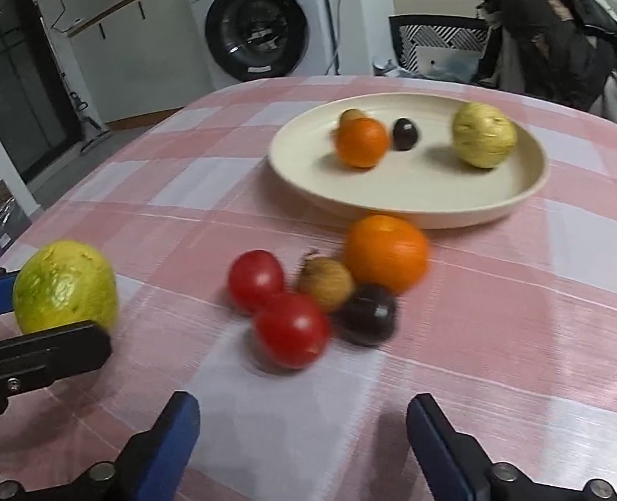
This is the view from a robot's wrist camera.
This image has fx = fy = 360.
Query: depth of pixel <548, 213>
Answer in meters. Just the number.
Result: 0.198
Query: depth of pixel <599, 375>
Answer in meters. Just the number.
Result: 0.115
Query: depth of pixel <483, 415>
Answer in meters. Just the number.
Result: 0.116
